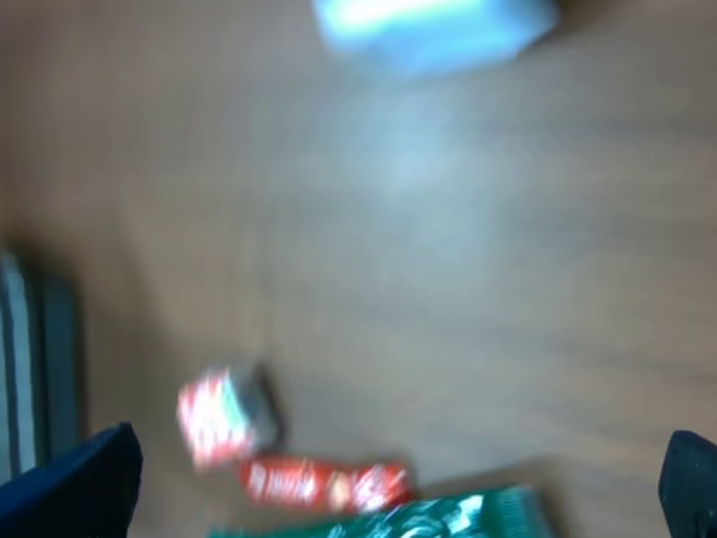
Could you check which is nearer to the camera, the surface at (387, 371) or the surface at (292, 531)?
surface at (387, 371)
The surface at (619, 493) — depth? In millimeters, please. Digits only.
265
So how far away from us is the surface at (173, 331) in this picture? In millimeters, please. Digits only.
498
Looking at this photo, what's the depth of the surface at (223, 262)? In millimeters, please. Digits only.
448
Estimate depth: the surface at (330, 180). In millimeters, please. Digits only.
369
Can you tell how far the surface at (603, 120) is from the camera? In millimeters, please. Digits only.
255
